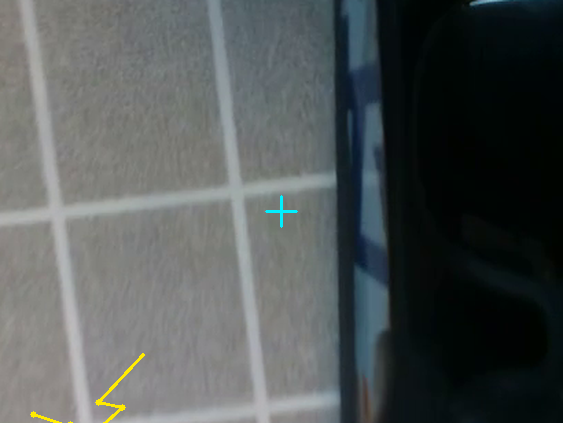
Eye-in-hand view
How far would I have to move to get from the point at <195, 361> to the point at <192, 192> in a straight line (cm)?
Around 3.9 cm
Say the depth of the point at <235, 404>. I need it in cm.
Around 18.7 cm
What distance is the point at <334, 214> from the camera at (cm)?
Around 18.5 cm
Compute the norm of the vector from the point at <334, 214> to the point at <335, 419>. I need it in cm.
Around 4.7 cm
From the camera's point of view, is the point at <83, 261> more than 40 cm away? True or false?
False
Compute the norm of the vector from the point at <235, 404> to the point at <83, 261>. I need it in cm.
Around 4.7 cm
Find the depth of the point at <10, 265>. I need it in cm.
Around 18.0 cm
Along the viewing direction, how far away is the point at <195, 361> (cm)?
Around 18.6 cm
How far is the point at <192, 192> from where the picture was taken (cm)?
Around 18.2 cm
